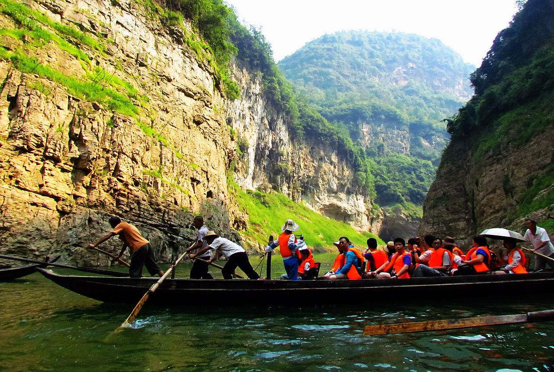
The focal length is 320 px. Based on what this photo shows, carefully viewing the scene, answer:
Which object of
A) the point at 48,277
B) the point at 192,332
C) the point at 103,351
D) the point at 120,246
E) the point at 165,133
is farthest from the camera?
the point at 165,133

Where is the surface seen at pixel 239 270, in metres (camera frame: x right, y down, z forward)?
(-1.91, 4.38, 16.38)

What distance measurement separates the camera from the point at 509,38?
28.7m

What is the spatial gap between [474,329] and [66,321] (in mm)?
7146

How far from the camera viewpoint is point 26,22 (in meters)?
16.0

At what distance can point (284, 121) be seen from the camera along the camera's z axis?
66812 millimetres

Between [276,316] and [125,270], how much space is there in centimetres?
938

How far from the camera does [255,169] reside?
57312 mm

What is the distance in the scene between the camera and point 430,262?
938 cm

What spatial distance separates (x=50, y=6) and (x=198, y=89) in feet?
36.9

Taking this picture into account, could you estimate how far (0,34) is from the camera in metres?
14.5

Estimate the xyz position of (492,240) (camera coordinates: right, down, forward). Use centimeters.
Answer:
(1285, 327, 1889)

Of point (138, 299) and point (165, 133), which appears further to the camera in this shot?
point (165, 133)

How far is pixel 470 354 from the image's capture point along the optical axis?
13.8 feet

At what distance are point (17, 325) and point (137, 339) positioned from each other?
2258 millimetres

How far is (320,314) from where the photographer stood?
6566 millimetres

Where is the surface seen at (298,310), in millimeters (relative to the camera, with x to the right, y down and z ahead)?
(477, 2716, 6910)

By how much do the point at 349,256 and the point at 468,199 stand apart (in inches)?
863

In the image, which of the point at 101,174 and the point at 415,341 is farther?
the point at 101,174

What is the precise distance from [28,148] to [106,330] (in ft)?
38.4

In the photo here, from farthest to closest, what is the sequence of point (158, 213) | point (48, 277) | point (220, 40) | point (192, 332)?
point (220, 40) > point (158, 213) > point (48, 277) > point (192, 332)

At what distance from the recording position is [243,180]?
169 feet

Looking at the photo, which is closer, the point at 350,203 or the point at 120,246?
the point at 120,246
